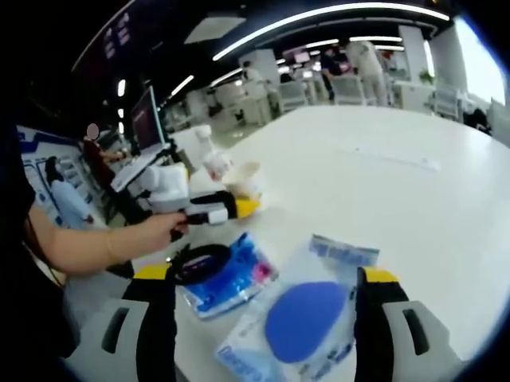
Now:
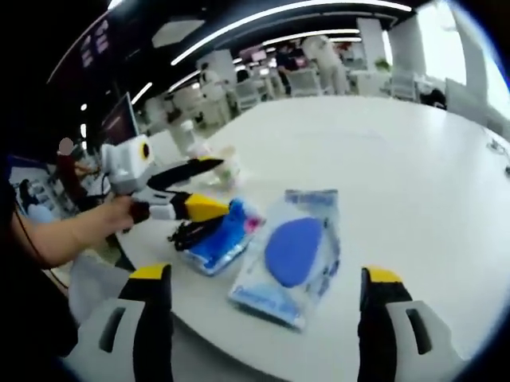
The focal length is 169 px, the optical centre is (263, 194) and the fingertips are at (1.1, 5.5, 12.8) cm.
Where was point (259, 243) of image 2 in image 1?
[263, 302]
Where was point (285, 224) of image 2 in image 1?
[301, 286]
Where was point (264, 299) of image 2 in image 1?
[251, 369]
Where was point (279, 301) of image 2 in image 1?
[266, 375]
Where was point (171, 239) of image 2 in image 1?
[170, 262]
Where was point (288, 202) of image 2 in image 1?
[313, 252]
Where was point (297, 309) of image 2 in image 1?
out of view
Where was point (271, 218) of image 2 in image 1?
[285, 273]
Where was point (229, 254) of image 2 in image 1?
[230, 300]
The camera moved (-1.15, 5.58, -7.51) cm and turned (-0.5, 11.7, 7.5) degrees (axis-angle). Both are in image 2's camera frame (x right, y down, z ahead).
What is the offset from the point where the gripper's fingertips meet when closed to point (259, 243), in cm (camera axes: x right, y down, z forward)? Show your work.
In image 1: (263, 302)
Lens distortion: too large to triangulate
Depth by eye: about 24.9 cm
Right of the camera: about -0.6 cm
Down from the camera: about 7.6 cm
Offset = (right, down, depth) - fingertips = (-0.6, 7.6, 24.9) - (1.1, 5.5, 12.8) = (-1.7, 2.1, 12.1) cm
If I closed now, would that point be between the fingertips? no
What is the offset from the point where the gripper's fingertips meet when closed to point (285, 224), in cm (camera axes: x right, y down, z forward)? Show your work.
In image 1: (301, 286)
Lens distortion: too large to triangulate
Depth by eye: about 26.3 cm
Right of the camera: about 3.5 cm
Down from the camera: about 4.9 cm
Offset = (right, down, depth) - fingertips = (3.5, 4.9, 26.3) - (1.1, 5.5, 12.8) = (2.4, -0.6, 13.5) cm
If I closed now, would that point be between the fingertips? no
